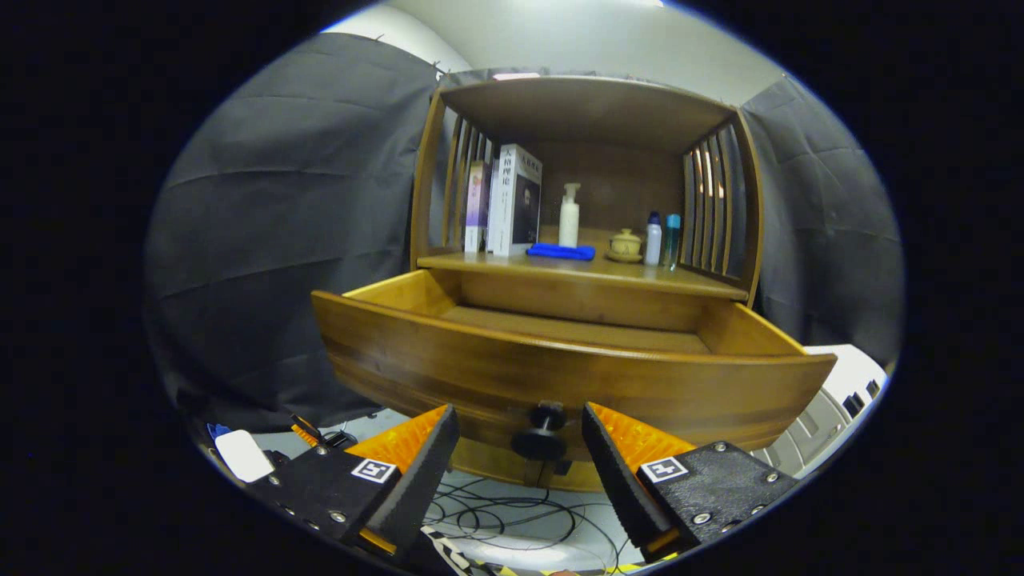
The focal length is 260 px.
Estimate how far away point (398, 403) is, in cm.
24.0
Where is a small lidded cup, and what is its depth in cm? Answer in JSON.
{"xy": [626, 244], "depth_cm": 51.9}
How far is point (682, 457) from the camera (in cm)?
6.4
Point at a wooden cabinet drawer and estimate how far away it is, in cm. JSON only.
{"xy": [560, 376], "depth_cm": 17.2}
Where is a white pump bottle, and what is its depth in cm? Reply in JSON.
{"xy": [569, 216], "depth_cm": 55.5}
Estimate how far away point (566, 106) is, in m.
0.38
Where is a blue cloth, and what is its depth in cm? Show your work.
Position in the image: (562, 251)
Edges: (527, 249), (595, 253)
Span in the image = √((595 − 527)² + (253 − 249)²) = 68 px
True span ≈ 14.2 cm
Depth = focal length × true span / span in the image = 260 × 14.2 / 68 = 54.3 cm
